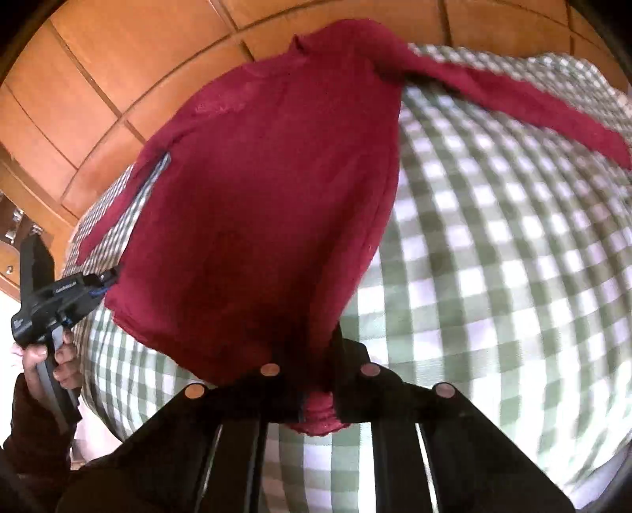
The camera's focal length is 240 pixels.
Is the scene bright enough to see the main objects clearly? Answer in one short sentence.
Yes, the scene is well lit and the main objects are easy to see.
Could you estimate how far the garment @ (268, 205) is from the camera? Tell me briefly.
18.1 cm from the camera.
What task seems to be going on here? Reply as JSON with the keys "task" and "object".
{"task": "handling or folding clothing", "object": "long-sleeved top"}
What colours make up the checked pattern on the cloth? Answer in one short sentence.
The checked pattern is green and white.
What is the depth value of the checked cloth @ (494, 255)? Tell me briefly.
Maybe 11.4 cm.
